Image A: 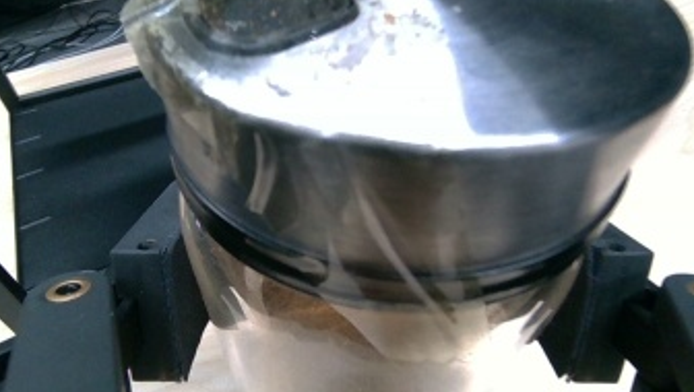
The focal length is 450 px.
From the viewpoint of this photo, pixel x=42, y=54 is 76 inches away.
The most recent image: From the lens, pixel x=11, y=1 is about 79 inches away.
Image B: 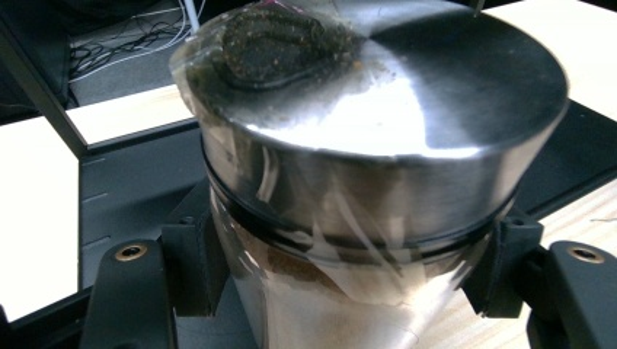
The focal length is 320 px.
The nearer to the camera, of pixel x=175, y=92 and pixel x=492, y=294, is pixel x=492, y=294.
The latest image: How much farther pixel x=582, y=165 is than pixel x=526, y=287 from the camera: 7 inches.
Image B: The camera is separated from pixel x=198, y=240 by 3 inches.
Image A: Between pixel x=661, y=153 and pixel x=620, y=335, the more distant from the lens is pixel x=661, y=153.
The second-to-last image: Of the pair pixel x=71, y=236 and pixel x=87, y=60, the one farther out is pixel x=87, y=60.
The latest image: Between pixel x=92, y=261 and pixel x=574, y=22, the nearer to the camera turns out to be pixel x=92, y=261.
